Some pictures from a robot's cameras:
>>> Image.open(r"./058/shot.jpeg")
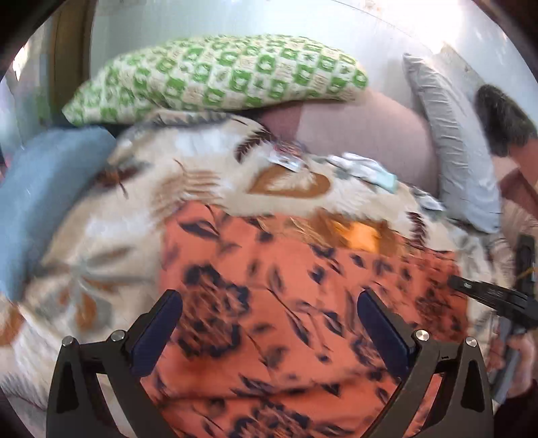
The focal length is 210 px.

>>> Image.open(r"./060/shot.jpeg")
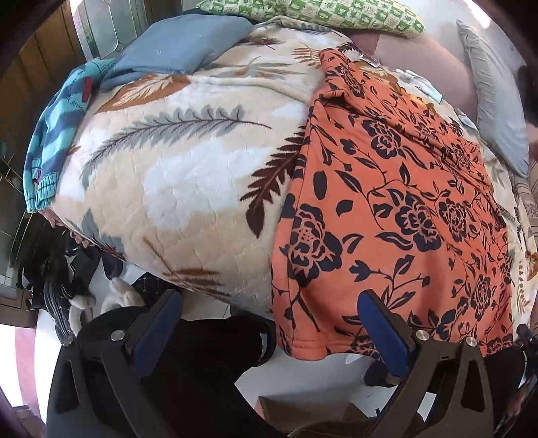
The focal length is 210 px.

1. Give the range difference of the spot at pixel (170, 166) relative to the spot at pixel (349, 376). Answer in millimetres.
-347
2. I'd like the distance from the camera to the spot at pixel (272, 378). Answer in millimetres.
528
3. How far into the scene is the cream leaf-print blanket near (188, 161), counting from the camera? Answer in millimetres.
189
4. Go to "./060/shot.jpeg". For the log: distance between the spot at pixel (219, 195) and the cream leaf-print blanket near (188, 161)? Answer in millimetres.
53
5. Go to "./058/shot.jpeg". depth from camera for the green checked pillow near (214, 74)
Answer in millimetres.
285
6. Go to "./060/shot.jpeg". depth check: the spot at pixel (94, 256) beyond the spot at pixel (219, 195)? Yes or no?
yes
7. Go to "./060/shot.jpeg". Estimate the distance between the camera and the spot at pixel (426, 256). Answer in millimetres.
168
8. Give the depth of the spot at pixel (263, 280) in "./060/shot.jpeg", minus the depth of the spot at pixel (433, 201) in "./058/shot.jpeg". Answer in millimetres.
-217
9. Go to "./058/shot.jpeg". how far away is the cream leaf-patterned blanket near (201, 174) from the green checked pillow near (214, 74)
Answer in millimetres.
198
